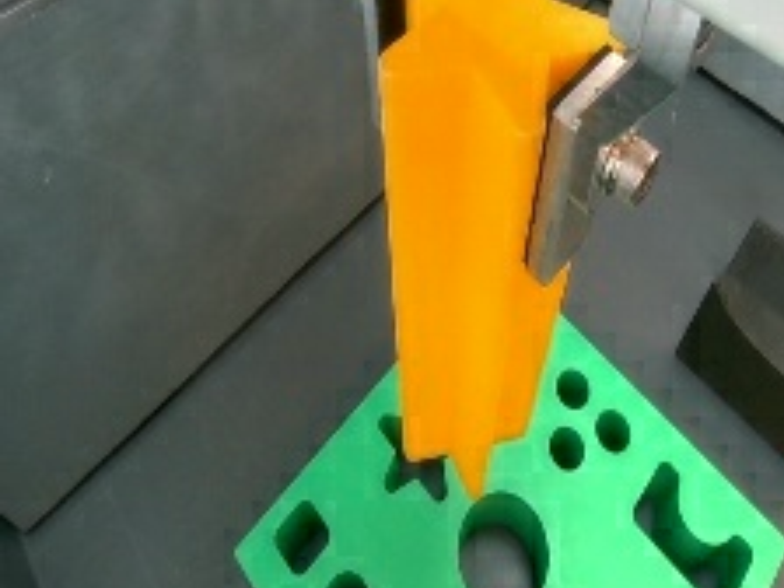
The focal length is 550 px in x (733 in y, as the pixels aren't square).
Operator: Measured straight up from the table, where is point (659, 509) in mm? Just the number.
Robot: 19
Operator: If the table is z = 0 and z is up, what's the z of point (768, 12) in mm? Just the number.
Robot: 332
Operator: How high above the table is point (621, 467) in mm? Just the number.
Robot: 50
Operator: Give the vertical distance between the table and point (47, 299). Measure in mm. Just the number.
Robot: 71
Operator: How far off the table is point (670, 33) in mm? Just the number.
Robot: 313
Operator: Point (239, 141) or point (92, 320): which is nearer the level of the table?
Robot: point (92, 320)
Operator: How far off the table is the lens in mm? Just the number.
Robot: 374
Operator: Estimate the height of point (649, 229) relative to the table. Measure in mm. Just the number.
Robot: 0
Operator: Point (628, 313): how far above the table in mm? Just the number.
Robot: 0
